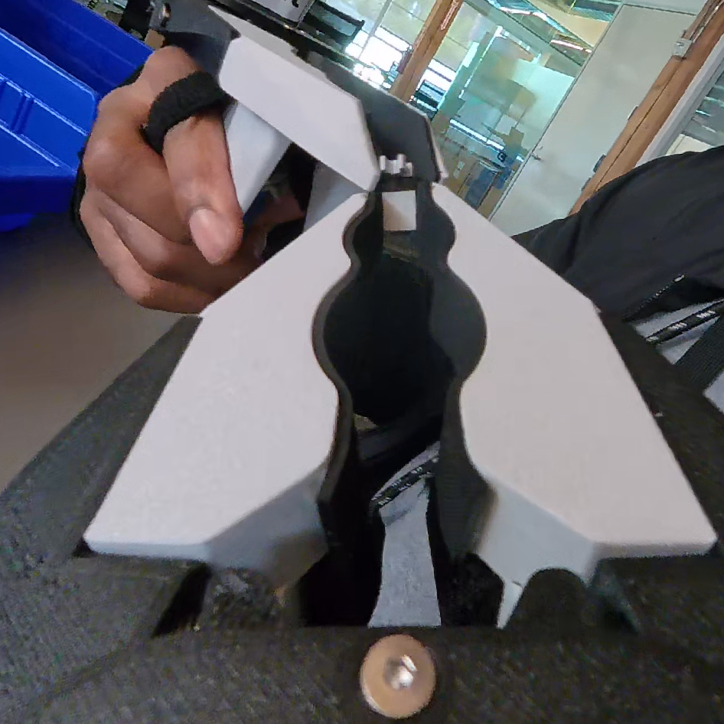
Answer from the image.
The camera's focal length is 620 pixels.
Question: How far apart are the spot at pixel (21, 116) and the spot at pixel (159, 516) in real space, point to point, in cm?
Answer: 40.8 centimeters

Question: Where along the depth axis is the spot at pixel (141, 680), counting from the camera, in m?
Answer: 0.056 meters

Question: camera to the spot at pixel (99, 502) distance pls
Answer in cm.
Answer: 7.3 centimeters

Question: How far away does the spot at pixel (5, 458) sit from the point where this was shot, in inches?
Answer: 10.6 inches

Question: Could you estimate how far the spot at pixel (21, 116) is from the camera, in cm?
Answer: 38.4 centimeters

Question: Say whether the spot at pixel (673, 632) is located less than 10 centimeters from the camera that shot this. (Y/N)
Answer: Y

